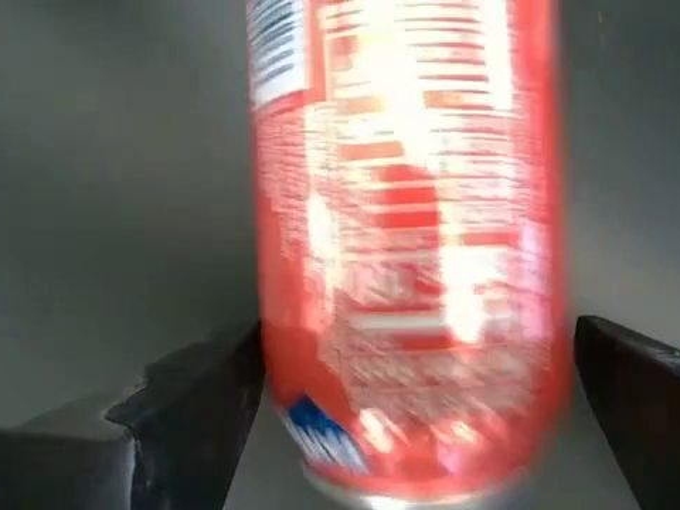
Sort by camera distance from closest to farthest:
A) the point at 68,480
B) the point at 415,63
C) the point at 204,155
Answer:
the point at 68,480 → the point at 415,63 → the point at 204,155

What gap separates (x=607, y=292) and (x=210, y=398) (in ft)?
0.386

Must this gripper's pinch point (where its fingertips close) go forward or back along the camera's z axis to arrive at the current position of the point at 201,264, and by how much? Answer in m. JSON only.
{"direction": "forward", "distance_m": 0.038}

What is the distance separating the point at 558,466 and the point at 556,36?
13.2 cm

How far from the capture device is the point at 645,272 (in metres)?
0.132

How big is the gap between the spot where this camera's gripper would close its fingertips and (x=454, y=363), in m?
0.030

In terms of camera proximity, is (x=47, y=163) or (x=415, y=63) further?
(x=47, y=163)

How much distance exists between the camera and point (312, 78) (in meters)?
0.080

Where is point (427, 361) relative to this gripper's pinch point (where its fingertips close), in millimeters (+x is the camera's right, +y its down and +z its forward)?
(-5, -1, -30)

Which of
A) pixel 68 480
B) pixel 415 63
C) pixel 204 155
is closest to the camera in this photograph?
pixel 68 480

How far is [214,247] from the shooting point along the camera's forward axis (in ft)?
0.475

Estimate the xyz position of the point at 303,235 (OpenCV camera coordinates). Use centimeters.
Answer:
(-0.6, -0.3, 8.3)

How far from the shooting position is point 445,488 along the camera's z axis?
7.8 cm

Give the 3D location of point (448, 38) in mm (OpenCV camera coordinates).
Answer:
(18, -36, 75)

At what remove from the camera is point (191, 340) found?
14.6 cm

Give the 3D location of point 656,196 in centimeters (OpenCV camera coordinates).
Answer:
(9.6, -1.8, 13.2)

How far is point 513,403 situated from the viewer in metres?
0.080

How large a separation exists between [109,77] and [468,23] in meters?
0.118

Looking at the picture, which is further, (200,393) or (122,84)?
(122,84)

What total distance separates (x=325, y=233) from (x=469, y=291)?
0.027 m

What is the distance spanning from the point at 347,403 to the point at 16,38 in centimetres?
15.4

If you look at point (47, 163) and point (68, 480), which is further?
point (47, 163)

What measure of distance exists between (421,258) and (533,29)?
4.8 cm

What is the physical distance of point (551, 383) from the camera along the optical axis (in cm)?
8.6

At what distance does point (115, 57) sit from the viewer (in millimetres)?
147

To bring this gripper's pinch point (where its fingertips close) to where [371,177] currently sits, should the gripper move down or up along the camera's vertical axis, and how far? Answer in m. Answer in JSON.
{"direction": "up", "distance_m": 0.032}

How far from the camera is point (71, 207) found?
0.489 ft
